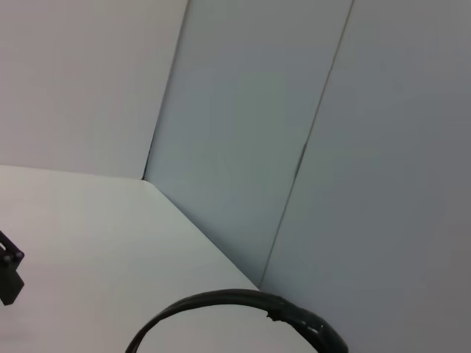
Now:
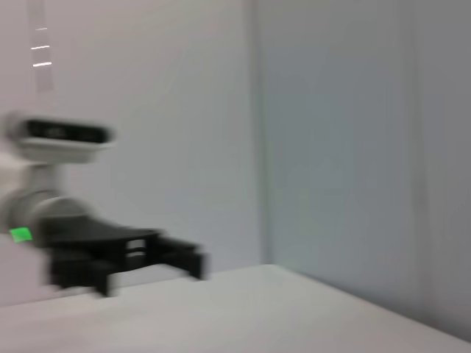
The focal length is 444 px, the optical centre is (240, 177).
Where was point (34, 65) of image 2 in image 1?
out of view
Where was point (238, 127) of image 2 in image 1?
[164, 30]
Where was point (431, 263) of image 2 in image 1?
[292, 237]
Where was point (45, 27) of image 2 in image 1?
out of view
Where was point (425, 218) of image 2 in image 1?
[302, 193]
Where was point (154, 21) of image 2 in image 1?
out of view
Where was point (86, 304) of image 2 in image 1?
out of view
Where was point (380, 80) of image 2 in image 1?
[313, 36]
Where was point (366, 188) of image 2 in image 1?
[262, 144]
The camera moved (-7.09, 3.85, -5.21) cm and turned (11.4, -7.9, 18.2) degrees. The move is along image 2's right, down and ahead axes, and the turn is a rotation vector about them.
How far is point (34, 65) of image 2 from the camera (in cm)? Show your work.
In image 1: out of view, so can't triangulate
Estimated depth ~ 74.1 cm
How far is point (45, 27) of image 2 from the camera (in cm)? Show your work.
In image 1: out of view, so can't triangulate
Estimated depth ~ 74.7 cm
